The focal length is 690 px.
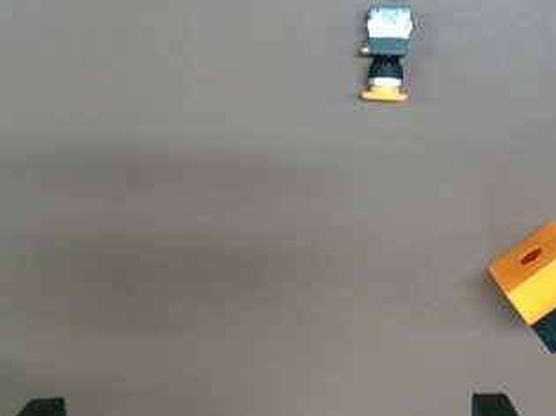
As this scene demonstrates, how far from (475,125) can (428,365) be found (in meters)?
0.23

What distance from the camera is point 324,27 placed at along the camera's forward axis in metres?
0.59

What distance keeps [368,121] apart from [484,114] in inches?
3.98

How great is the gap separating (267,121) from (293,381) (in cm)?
24.6

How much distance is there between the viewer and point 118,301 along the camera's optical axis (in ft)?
2.17

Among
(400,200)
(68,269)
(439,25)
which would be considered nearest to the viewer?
(439,25)

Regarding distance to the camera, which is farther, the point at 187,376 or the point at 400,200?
the point at 187,376

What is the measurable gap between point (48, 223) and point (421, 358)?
1.206 ft

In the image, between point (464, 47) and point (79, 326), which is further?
point (79, 326)

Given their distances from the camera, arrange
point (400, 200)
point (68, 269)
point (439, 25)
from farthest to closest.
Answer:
point (68, 269)
point (400, 200)
point (439, 25)

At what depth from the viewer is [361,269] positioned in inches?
24.81

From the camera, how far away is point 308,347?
2.140 feet

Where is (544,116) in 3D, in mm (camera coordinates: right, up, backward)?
(233, 80, -583)

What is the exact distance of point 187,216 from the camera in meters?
0.64

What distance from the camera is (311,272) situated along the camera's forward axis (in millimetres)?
635

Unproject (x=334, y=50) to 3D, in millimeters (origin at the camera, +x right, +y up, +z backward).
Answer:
(50, 137, -589)

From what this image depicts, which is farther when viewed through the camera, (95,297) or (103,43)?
(95,297)

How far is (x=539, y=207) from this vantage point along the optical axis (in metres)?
0.60

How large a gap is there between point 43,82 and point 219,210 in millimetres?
195

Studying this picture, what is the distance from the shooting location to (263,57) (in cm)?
59.6

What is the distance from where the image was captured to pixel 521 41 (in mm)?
571

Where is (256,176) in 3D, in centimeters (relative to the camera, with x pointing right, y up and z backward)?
(-1.8, 2.9, -62.1)

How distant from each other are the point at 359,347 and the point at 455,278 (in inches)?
4.33
